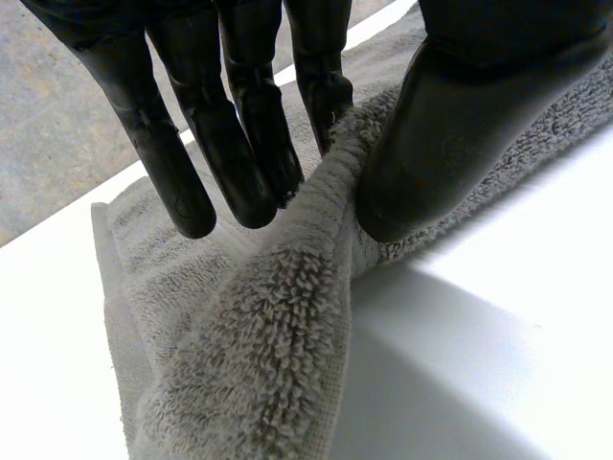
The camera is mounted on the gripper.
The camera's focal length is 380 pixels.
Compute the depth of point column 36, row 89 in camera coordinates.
50.5 centimetres
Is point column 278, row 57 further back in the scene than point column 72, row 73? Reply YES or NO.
YES
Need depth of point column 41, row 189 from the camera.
53.7 centimetres
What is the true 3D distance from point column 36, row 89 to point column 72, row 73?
5.0 centimetres
